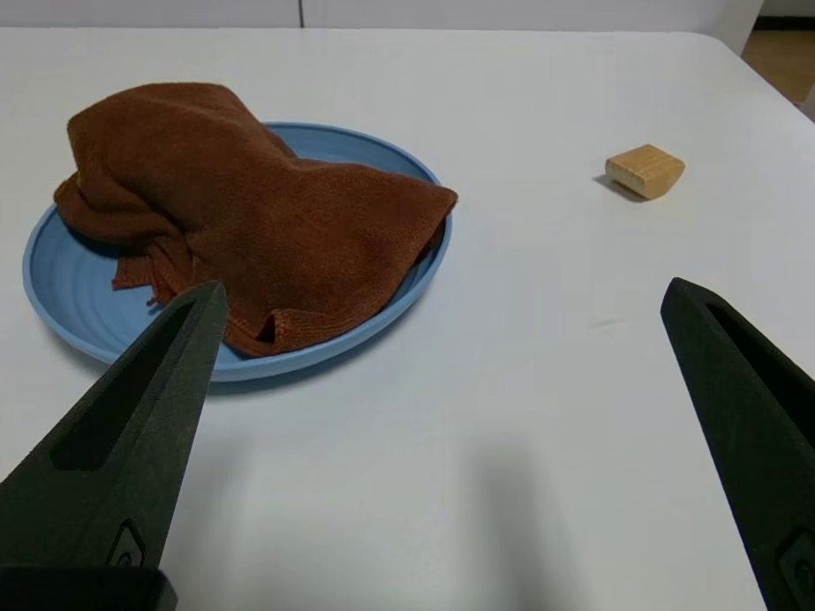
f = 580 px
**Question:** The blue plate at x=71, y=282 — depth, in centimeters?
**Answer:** 26.7 cm

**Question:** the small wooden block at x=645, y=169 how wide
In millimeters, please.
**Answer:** 37 mm

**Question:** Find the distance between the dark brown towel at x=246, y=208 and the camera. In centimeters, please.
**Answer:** 23.9 cm

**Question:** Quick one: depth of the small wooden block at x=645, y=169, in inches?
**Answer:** 13.0 in

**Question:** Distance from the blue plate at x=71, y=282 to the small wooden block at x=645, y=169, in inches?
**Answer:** 12.2 in

